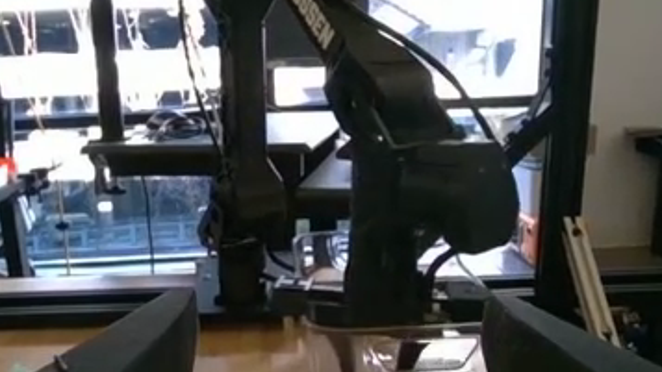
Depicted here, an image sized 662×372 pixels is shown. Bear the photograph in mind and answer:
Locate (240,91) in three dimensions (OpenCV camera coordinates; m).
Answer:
(-0.097, -0.099, 0.631)

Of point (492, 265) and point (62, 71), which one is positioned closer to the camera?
point (492, 265)

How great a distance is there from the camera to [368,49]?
19.25 inches

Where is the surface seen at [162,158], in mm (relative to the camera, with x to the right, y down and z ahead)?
(-331, -54, 1149)

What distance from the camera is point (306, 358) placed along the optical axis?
2.044ft

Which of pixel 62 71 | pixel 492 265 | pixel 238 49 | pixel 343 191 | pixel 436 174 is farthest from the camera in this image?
pixel 62 71

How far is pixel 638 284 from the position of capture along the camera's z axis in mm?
757

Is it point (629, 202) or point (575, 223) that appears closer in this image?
point (575, 223)

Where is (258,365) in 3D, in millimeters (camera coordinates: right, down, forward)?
(-75, 185, 604)

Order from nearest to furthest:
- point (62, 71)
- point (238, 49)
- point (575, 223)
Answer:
point (238, 49) < point (575, 223) < point (62, 71)

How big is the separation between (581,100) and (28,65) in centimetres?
315.9

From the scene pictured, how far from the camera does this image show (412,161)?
44.7 centimetres

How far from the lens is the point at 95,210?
294.7cm

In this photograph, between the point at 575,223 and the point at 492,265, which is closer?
the point at 575,223

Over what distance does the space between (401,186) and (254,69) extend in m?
0.259

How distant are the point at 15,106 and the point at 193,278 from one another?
2.881 meters

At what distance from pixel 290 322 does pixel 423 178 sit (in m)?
0.332

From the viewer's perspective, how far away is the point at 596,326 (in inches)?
25.60

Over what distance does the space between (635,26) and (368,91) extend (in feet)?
10.251

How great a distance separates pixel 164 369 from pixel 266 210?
573 millimetres

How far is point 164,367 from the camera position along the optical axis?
0.273 ft

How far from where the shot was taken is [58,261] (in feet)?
9.353

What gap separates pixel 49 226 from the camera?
9.318 ft
